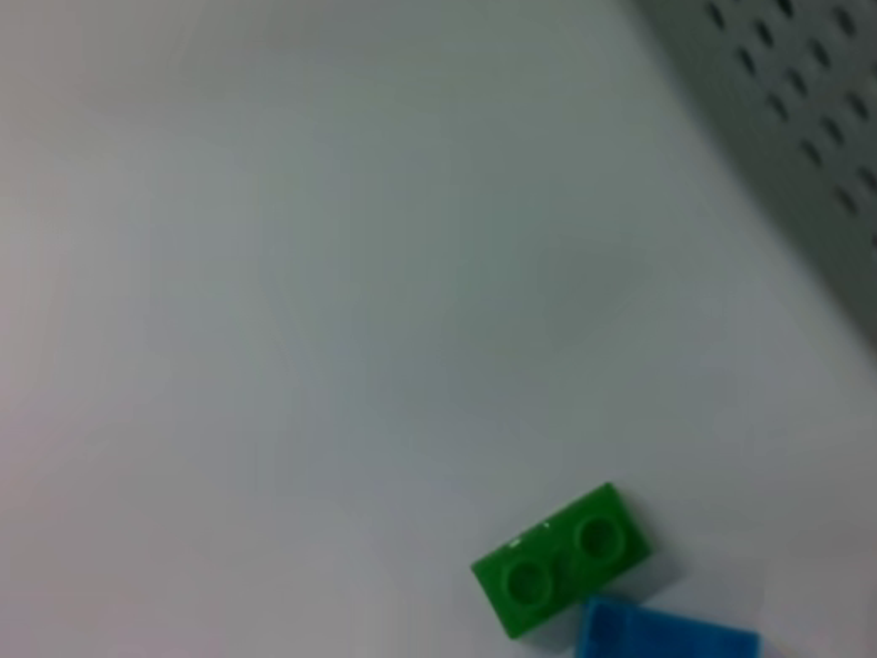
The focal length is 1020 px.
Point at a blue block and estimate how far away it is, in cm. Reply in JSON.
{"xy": [660, 635], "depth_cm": 19.5}
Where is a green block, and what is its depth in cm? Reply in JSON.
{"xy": [558, 557], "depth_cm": 19.9}
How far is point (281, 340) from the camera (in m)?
0.213
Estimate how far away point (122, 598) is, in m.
0.199
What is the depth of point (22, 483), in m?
0.204
